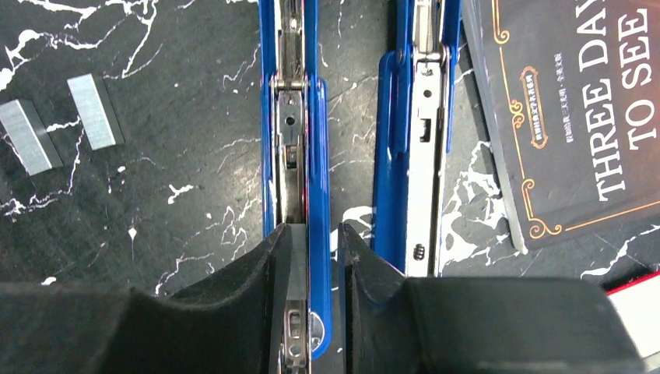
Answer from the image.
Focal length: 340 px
- the brown-covered book @ 564,52 horizontal side vs hand: right
- remaining TCP advance to the brown-covered book @ 564,52 (centimeters): 6.4
- the blue stapler @ 416,74 ahead of fingertips along the tool axis (centimeters): 4.5
